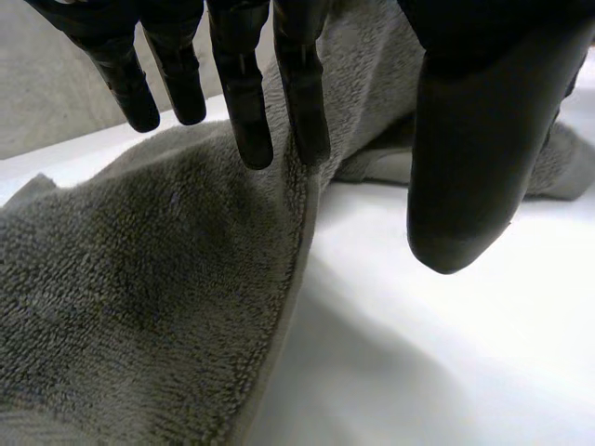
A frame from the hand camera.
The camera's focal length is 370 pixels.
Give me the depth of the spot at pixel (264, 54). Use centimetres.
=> 75.4 cm or so.
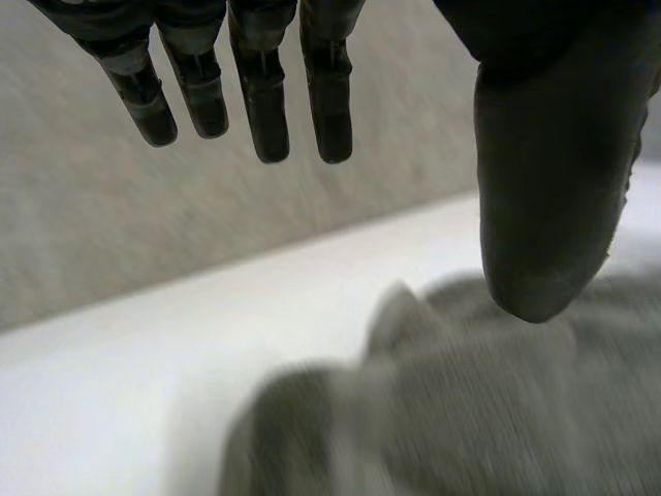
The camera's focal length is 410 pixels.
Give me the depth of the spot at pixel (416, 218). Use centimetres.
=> 74.5 cm or so.
